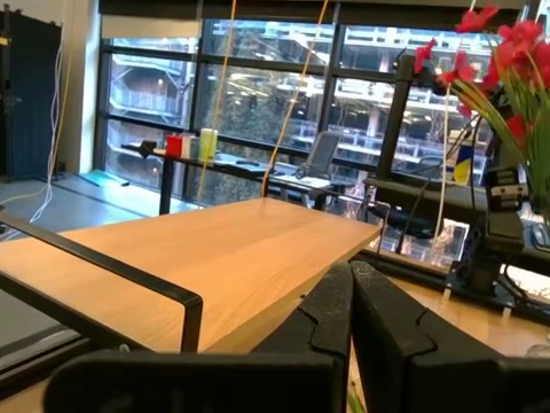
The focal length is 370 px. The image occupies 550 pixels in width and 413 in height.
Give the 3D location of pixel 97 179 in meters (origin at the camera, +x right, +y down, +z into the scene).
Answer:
(-1.818, -0.277, 4.001)

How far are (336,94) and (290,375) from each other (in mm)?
3425

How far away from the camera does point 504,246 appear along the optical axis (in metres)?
0.64

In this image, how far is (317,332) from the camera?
0.06 meters

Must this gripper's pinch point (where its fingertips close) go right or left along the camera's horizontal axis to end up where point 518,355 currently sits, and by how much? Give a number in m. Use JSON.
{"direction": "right", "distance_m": 0.366}

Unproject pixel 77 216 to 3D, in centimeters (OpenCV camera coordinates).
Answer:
(-153.4, 7.8, 302.9)

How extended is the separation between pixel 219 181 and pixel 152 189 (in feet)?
3.31

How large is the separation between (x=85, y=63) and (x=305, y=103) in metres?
2.19

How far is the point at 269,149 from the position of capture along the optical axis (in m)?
3.46

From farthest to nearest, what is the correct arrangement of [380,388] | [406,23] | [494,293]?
1. [406,23]
2. [494,293]
3. [380,388]

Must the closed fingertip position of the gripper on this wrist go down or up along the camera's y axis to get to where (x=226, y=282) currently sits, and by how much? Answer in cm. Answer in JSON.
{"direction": "down", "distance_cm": 3.6}

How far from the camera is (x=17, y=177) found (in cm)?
353.0

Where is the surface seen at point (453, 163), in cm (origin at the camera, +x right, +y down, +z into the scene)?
(68.4, -16.5, 136.4)

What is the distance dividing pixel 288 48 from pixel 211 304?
341.3 cm

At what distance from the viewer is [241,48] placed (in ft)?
11.36

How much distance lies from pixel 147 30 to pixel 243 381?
13.618 ft

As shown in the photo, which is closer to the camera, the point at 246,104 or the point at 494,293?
the point at 494,293

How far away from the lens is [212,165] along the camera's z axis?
2.24 meters

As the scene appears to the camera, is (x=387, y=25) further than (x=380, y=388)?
Yes

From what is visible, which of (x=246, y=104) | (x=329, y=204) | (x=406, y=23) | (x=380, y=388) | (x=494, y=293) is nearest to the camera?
(x=380, y=388)

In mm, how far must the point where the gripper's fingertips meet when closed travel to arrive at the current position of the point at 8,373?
365

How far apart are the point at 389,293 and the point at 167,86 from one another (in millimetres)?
3970

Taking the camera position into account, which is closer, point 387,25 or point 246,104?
point 387,25

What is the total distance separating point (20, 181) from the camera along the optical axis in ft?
11.88

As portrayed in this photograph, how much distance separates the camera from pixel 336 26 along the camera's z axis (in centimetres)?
316.9

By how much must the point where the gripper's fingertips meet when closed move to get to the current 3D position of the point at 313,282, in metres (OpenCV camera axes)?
(0.012, 0.043, 0.197)

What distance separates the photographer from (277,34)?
10.917 feet
